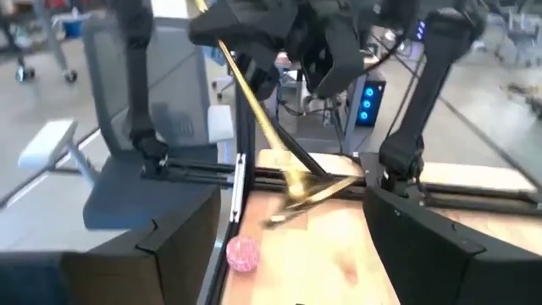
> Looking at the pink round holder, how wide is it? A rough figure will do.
6 centimetres
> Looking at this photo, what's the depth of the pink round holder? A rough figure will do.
50 centimetres
